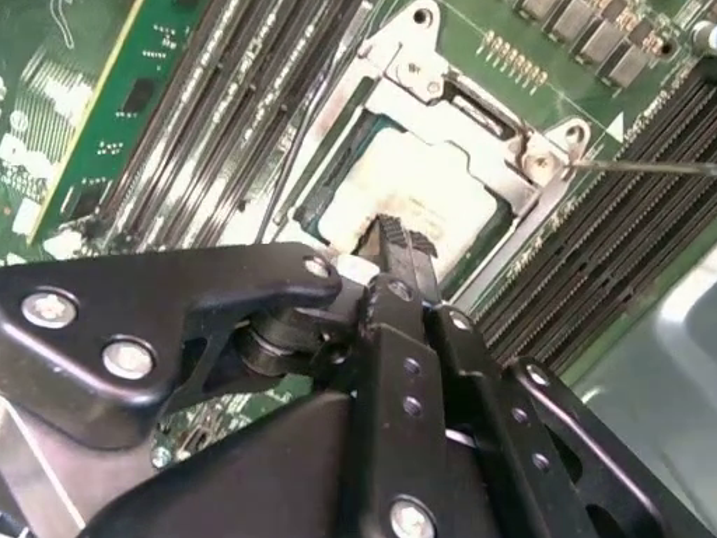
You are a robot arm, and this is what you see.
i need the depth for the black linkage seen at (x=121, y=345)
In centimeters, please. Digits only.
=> 6.9
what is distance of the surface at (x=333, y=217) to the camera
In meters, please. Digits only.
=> 0.168
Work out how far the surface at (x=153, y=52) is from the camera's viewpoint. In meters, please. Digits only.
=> 0.137
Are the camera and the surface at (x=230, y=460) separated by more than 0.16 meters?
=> no
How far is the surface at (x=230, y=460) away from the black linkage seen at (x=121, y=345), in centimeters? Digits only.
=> 2.0
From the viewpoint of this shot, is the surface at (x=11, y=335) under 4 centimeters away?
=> no
